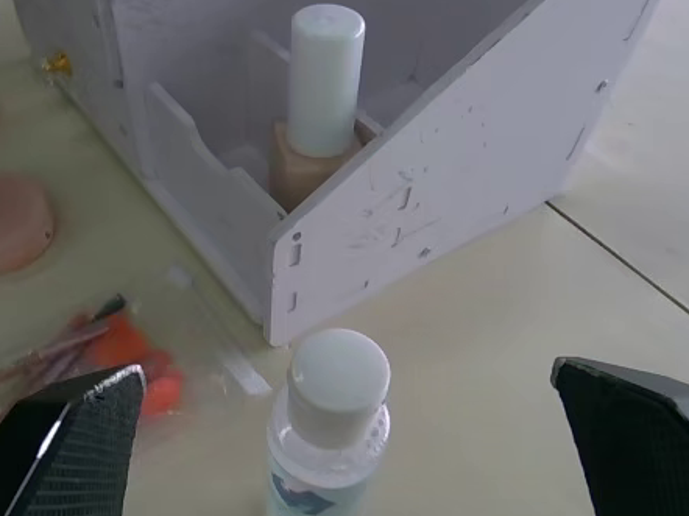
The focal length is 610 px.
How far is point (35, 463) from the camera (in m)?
0.07
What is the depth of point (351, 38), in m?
0.19
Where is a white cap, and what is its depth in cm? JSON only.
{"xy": [339, 371], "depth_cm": 13.8}
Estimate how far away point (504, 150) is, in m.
0.26
